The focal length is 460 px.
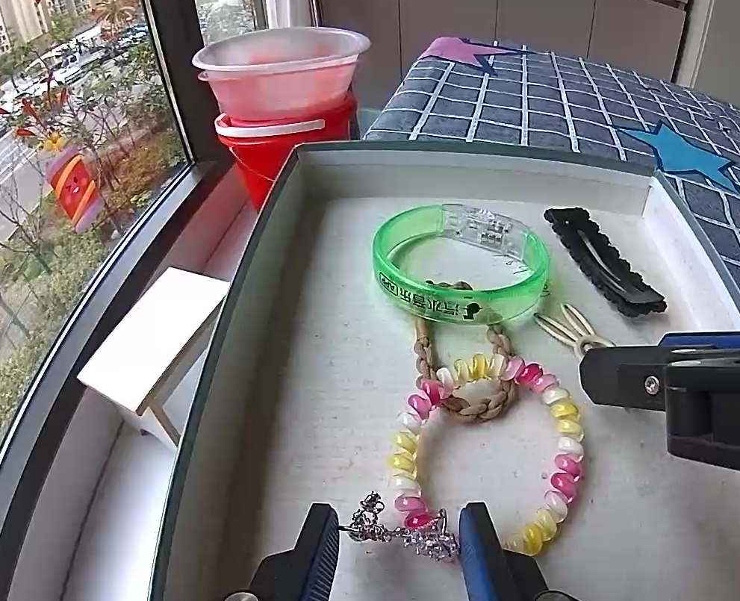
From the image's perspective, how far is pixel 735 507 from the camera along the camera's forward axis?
0.118m

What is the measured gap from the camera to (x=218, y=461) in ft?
0.443

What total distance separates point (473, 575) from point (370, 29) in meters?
1.523

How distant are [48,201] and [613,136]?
86.8cm

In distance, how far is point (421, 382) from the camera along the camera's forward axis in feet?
0.489

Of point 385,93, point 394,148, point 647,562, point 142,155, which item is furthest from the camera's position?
point 385,93

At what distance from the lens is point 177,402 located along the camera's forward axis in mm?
830

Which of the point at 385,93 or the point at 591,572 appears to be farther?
the point at 385,93

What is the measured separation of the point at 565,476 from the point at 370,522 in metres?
0.063

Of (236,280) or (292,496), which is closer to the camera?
(292,496)

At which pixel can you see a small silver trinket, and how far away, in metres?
(406, 534), 0.123 metres

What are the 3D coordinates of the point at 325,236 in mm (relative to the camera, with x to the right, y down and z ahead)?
(-23, -34, 237)

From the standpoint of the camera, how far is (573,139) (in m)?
0.322

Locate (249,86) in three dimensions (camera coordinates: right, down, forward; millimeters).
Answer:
(-251, -456, 870)

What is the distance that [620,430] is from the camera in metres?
0.146

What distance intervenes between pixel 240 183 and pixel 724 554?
1.338 m

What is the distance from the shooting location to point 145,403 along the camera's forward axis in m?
0.634

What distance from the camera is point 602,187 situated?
0.238 m
